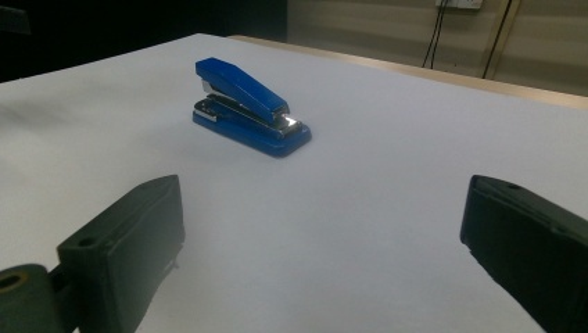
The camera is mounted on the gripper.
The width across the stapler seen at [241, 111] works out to 2.2 in.
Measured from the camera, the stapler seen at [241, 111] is 11.4 in away.
